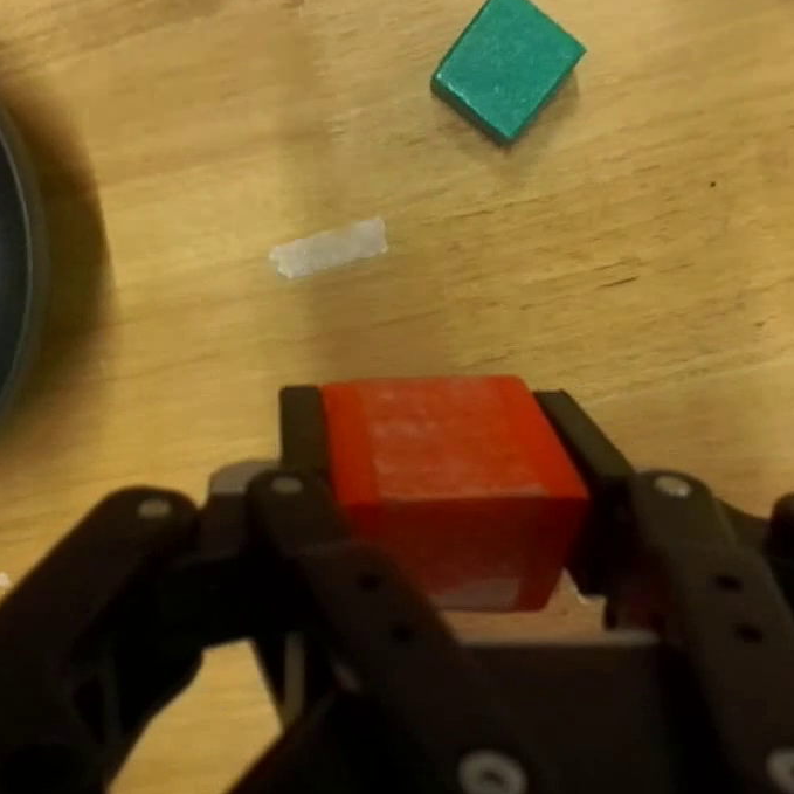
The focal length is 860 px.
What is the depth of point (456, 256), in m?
0.291
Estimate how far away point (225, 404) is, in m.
0.311
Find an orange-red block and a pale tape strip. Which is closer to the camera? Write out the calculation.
Orange-red block: pixel (446, 444), depth ≈ 14.0 cm
Pale tape strip: pixel (331, 247), depth ≈ 29.7 cm
Depths: 14.0 < 29.7
Closer to the camera: orange-red block
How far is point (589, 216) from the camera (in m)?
0.284
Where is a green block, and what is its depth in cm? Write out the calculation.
Pixel: (509, 63)
Edge pixels: (461, 31), (550, 100)
Apparent span = √((550 − 461)² + (100 − 31)²) = 113 px
Real span ≈ 3.4 cm
Depth = focal length × real span / apparent span = 860 × 3.4 / 113 = 25.9 cm
